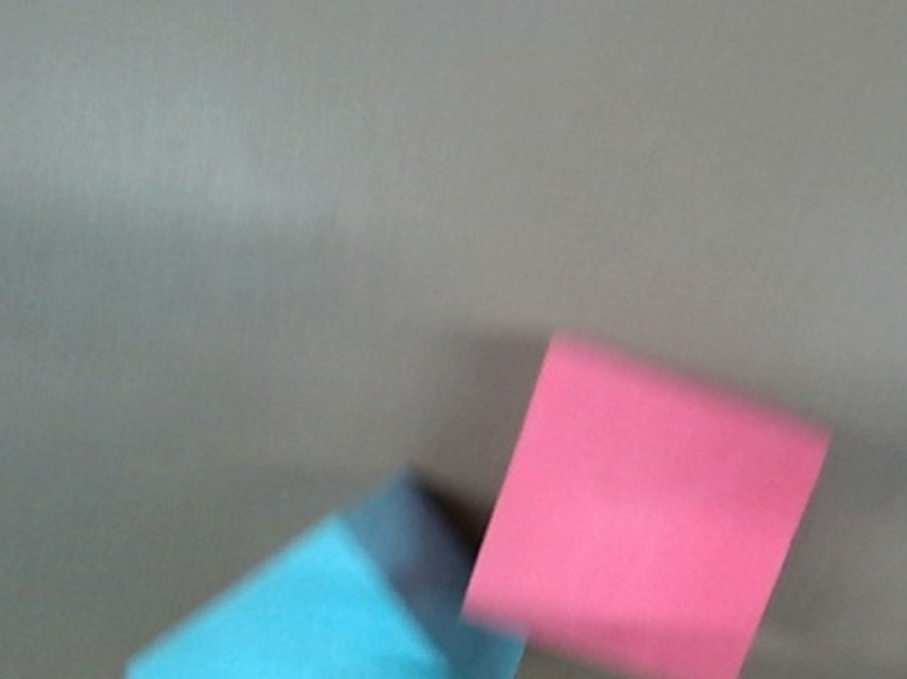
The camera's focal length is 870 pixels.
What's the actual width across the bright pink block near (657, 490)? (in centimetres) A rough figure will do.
6 centimetres.

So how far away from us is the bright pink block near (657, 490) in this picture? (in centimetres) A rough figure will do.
17 centimetres.

